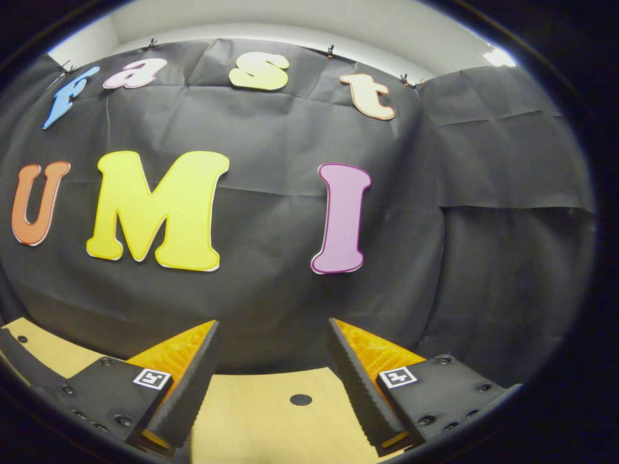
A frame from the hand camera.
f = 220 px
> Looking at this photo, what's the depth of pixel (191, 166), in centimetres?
Close to 44 cm.
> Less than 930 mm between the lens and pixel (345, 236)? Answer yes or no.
Yes.
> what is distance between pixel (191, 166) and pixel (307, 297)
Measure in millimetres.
They're about 488 mm apart.
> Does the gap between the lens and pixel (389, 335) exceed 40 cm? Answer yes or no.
Yes.
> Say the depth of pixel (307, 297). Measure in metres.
Maybe 0.56 m.
